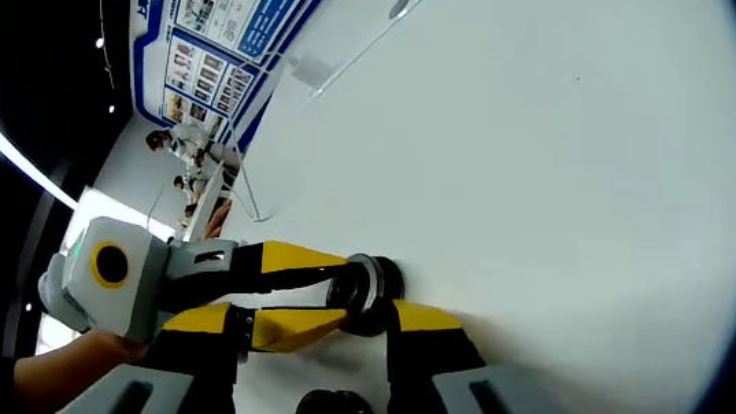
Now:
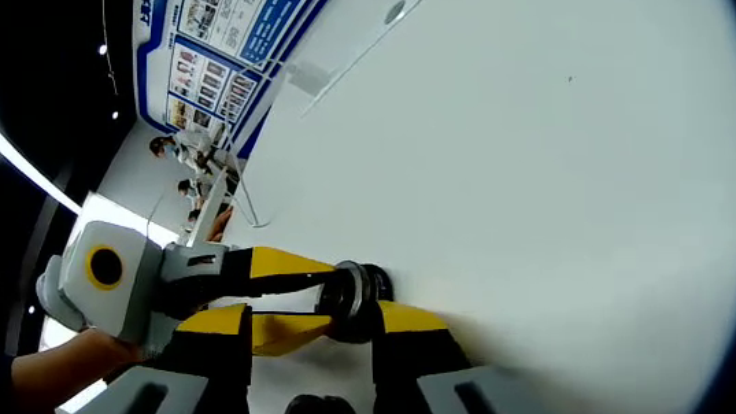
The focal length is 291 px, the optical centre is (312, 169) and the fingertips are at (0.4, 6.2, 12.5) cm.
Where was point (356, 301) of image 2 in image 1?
[371, 294]
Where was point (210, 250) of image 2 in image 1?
[218, 246]
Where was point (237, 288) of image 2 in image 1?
[245, 284]
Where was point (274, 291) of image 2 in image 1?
[285, 286]
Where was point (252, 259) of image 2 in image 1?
[263, 254]
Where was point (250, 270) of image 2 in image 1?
[261, 265]
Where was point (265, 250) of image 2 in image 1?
[276, 244]
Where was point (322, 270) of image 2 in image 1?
[335, 264]
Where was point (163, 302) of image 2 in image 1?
[169, 300]
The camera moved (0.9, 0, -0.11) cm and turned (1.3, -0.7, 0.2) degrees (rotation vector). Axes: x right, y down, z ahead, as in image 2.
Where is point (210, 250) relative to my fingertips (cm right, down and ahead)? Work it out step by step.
Same point in image 1: (218, 246)
Lens distortion: too large to triangulate
Depth by eye ≈ 17.3 cm
Right of the camera ≈ -6.6 cm
Down from the camera ≈ 5.1 cm
Offset = (right, down, depth) - fingertips = (-6.6, 5.1, 17.3) - (0.4, 6.2, 12.5) = (-7.0, -1.1, 4.8) cm
Between the fingers? no
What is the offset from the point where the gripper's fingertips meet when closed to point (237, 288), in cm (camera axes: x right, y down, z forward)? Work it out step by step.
Same point in image 1: (245, 284)
Lens distortion: too large to triangulate
Depth by eye ≈ 15.4 cm
Right of the camera ≈ -4.3 cm
Down from the camera ≈ 6.9 cm
Offset = (right, down, depth) - fingertips = (-4.3, 6.9, 15.4) - (0.4, 6.2, 12.5) = (-4.7, 0.7, 2.9) cm
Between the fingers? no
